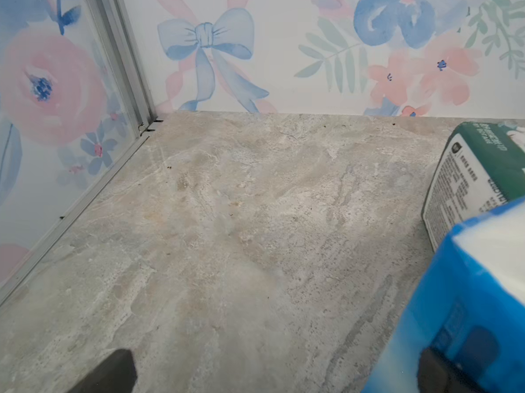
To line the gripper up with the green floral pack at (496, 160), it should move 5.1 inches right and 1.0 inches up.
The fingertips would draw even with the green floral pack at (496, 160) after a forward move of 4.0 inches.
